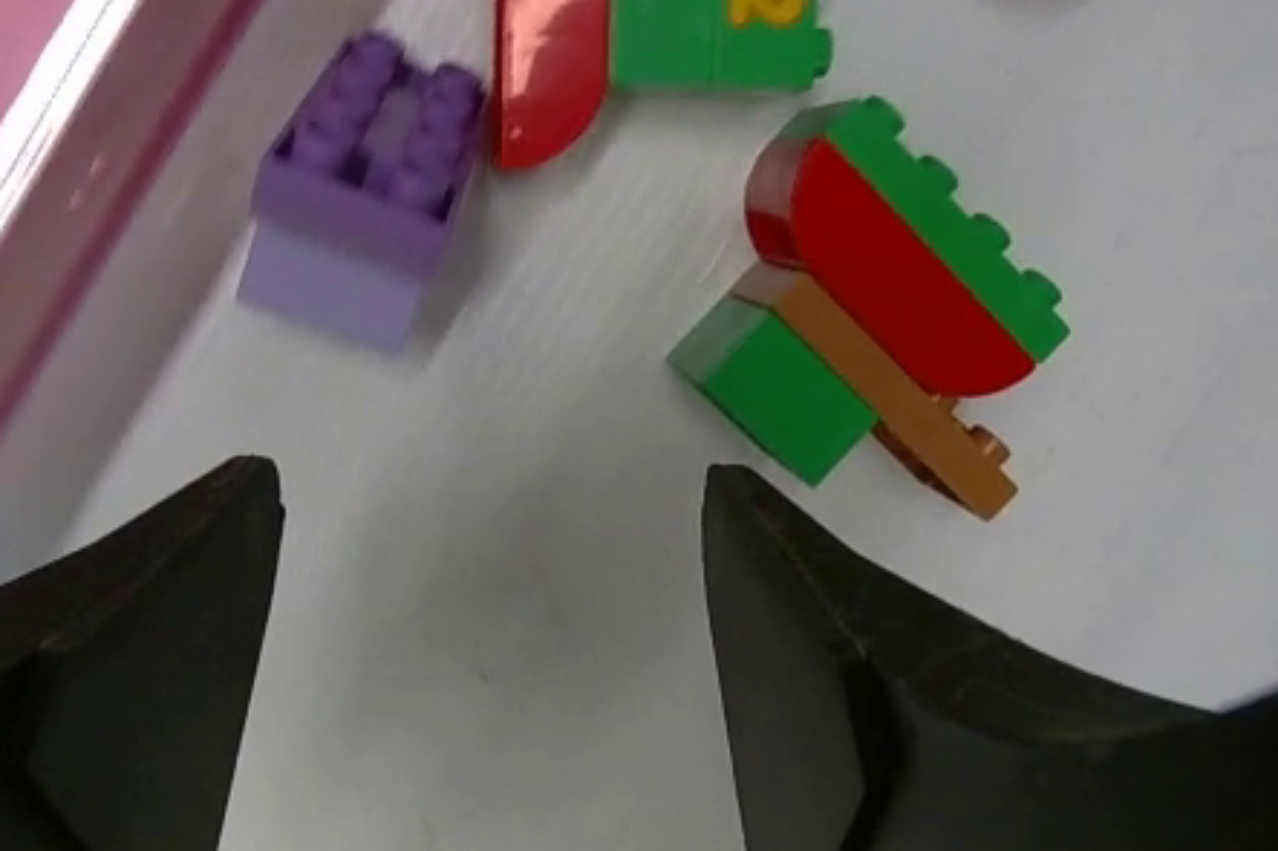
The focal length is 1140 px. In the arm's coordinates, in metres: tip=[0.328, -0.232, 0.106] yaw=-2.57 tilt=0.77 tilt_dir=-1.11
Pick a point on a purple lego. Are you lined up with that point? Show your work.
Purple lego: pixel (359, 191)
Going straight down, the gripper lands at: (459, 388)
Offset right in the picture ≈ -0.018 m
Offset up in the picture ≈ 0.040 m
Picture right, in the arm's axes = (cos(yaw), sin(yaw)) = (cos(-2.57), sin(-2.57)) = (-0.841, -0.541)
Picture up, in the arm's axes = (-sin(yaw), cos(yaw)) = (0.541, -0.841)
Move = offset right × picture right + offset up × picture up = -0.018 × (-0.841, -0.541) + 0.040 × (0.541, -0.841) = (0.037, -0.024) m
Goal = tip + move = (0.328, -0.232) + (0.037, -0.024) = (0.365, -0.256) m
Length of the move = √(0.037² + (-0.024)²) = 0.044 m
Lined up (within 0.02 m)? 0.044 ≥ 0.02, so no
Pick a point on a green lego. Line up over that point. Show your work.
Green lego: pixel (742, 359)
Going straight down, the gripper lands at: (459, 388)
Offset right in the picture ≈ 0.052 m
Offset up in the picture ≈ 0.009 m
Picture right, in the arm's axes = (cos(yaw), sin(yaw)) = (cos(-2.57), sin(-2.57)) = (-0.841, -0.541)
Picture up, in the arm's axes = (-sin(yaw), cos(yaw)) = (0.541, -0.841)
Move = offset right × picture right + offset up × picture up = 0.052 × (-0.841, -0.541) + 0.009 × (0.541, -0.841) = (-0.039, -0.036) m
Goal = tip + move = (0.328, -0.232) + (-0.039, -0.036) = (0.289, -0.268) m
Length of the move = √((-0.039)² + (-0.036)²) = 0.053 m
Already lined up (within 0.02 m)? 0.053 ≥ 0.02, so no
